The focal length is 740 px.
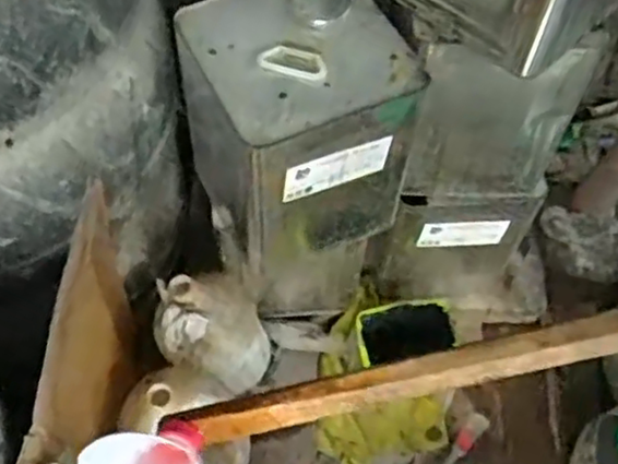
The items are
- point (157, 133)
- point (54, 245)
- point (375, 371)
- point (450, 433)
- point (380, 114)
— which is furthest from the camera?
point (450, 433)

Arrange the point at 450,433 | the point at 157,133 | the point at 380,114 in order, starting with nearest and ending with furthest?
the point at 380,114 → the point at 157,133 → the point at 450,433

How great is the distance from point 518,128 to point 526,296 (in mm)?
483

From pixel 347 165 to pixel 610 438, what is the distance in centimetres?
67.9

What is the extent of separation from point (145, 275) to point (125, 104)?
338 mm

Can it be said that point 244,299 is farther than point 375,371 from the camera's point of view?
Yes

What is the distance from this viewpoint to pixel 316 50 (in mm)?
885

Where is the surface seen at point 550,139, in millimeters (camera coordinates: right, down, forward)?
(349, -134, 1063)

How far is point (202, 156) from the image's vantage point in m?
1.04

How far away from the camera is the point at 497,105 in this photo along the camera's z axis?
0.98 m

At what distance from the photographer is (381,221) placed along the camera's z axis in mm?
1093

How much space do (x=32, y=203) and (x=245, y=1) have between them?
366 mm

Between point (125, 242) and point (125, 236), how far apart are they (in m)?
0.01

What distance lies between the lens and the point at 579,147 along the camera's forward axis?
1770 millimetres

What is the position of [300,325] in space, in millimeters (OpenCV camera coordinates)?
(-15, 171, 1343)

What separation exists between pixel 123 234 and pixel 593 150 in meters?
1.17

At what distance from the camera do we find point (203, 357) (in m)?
1.10

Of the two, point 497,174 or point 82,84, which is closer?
point 82,84

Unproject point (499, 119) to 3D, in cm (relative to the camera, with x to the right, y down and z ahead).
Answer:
(26.2, -15.5, 101.4)

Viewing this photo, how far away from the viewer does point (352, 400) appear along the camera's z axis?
0.61 metres

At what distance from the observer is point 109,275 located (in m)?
1.06

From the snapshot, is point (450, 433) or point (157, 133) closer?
point (157, 133)

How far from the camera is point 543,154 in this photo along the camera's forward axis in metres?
1.09
